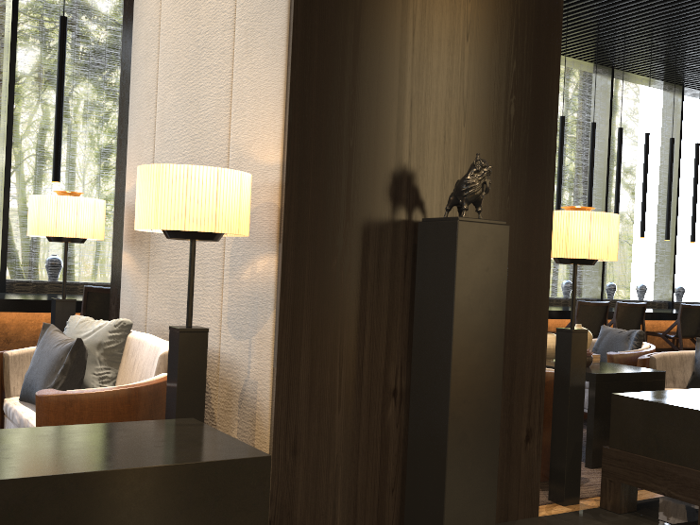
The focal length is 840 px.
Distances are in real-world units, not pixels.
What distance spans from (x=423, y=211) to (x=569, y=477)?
146 centimetres

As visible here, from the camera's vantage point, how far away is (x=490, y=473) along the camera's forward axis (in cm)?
298

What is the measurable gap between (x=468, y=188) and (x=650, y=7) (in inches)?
267

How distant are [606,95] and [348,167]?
9220 millimetres

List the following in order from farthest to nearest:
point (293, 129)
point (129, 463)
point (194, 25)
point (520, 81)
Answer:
point (194, 25)
point (520, 81)
point (293, 129)
point (129, 463)

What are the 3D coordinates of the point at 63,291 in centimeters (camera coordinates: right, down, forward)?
(-149, 15, 443)

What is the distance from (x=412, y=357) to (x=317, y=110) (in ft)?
3.14

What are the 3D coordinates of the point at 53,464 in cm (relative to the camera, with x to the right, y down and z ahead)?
(-70, 48, 200)

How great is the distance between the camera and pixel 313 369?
2936mm

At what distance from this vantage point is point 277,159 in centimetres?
299

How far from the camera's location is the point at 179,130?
389cm

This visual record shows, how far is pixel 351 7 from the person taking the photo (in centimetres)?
299

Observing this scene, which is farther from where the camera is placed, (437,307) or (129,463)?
(437,307)

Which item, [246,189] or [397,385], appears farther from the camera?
[397,385]

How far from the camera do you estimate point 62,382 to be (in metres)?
3.55

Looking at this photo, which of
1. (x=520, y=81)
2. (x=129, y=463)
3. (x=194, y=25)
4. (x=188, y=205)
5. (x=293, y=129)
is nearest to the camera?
(x=129, y=463)

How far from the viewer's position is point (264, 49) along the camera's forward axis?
3127 millimetres

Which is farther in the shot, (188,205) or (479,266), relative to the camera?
(479,266)

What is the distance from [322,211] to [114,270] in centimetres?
210

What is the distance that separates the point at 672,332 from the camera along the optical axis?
377 inches

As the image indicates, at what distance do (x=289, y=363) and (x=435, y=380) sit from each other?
522 mm

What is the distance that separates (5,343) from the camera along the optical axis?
6297 millimetres

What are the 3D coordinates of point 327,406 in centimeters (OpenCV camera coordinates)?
(-8, 51, 297)
